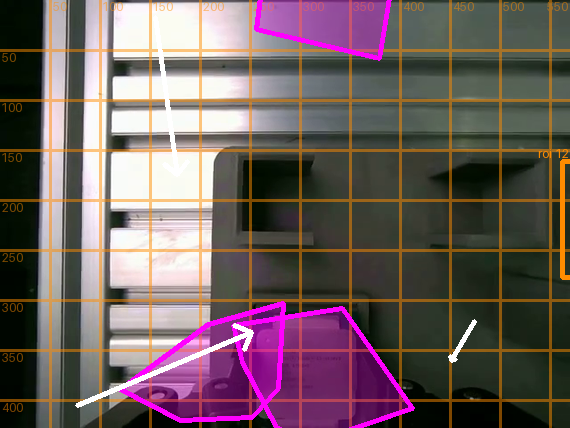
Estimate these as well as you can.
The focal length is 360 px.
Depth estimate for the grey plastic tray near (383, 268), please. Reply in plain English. Somewhere near 17.5 cm.
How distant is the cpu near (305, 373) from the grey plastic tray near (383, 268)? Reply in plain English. Roughly 6.3 cm.
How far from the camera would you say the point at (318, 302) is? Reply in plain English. Its depth is about 16.4 cm.
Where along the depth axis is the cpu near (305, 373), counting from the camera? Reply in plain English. About 14.7 cm from the camera.
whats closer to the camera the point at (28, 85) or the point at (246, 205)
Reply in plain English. The point at (246, 205), I think.
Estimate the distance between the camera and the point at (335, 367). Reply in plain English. About 14.7 cm from the camera.
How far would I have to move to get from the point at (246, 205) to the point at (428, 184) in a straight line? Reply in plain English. I get 9.3 cm.
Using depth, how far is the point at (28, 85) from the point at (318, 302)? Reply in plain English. About 19.0 cm apart.
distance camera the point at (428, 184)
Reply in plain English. It's 17.7 cm away.
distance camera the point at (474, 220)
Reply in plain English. 17.5 cm from the camera.
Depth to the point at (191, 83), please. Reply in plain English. Roughly 18.6 cm from the viewpoint.
